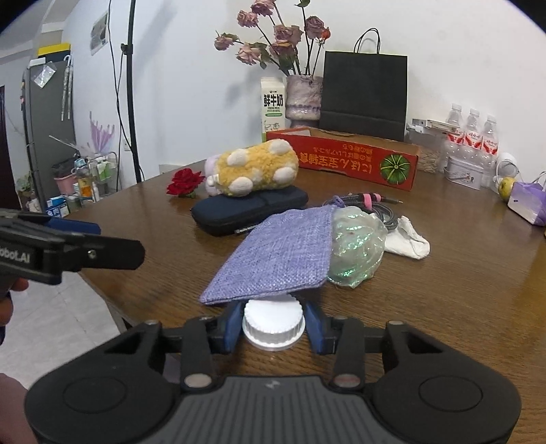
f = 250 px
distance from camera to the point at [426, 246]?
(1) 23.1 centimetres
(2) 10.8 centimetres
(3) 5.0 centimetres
(1)
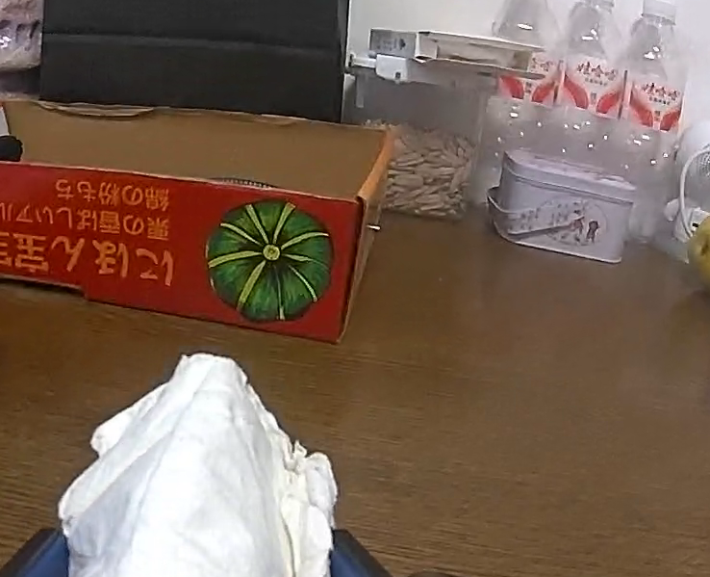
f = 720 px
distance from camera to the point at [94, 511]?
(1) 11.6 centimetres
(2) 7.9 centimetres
(1)
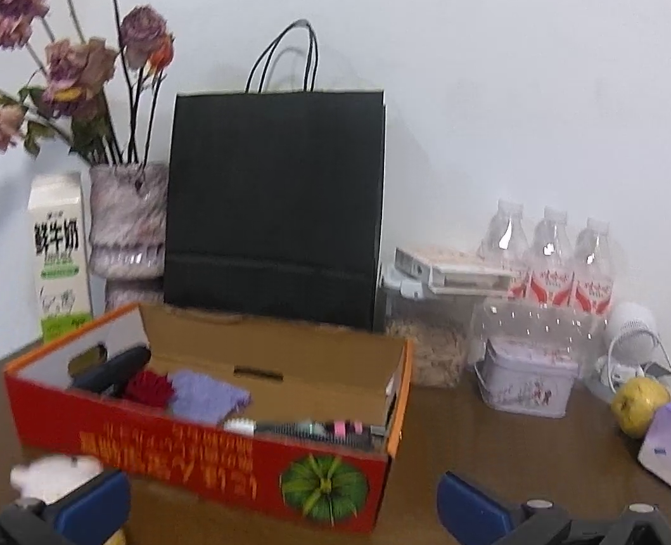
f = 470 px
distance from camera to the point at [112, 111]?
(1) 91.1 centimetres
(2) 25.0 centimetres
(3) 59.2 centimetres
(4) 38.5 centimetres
(3)
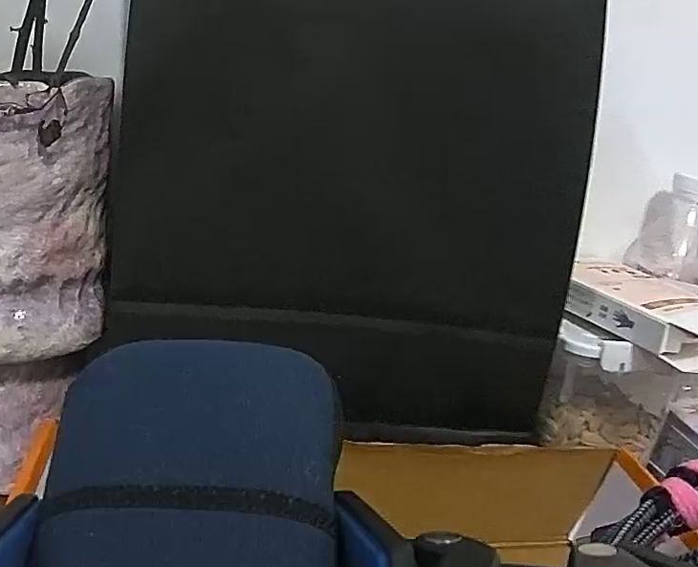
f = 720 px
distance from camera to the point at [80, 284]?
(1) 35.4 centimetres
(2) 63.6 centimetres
(1)
